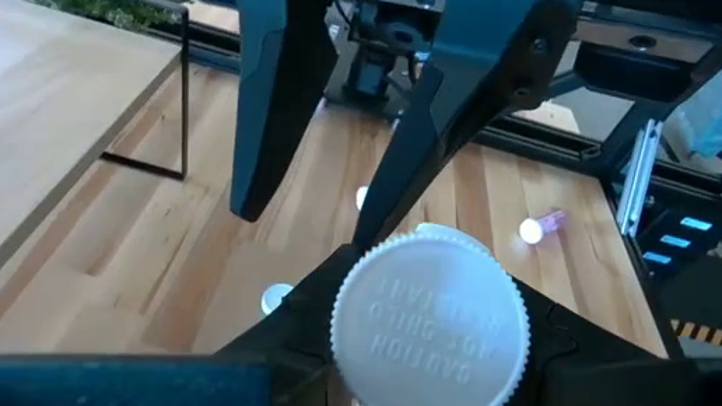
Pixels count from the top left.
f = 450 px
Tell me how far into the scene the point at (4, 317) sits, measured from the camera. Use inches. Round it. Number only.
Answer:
13
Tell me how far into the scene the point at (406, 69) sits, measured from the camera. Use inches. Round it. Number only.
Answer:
24
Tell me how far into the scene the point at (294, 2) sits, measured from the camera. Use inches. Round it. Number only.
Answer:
5
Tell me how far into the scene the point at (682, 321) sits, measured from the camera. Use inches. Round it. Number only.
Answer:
68
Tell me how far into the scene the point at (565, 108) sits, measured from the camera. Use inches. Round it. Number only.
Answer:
30
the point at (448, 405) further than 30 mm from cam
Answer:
yep
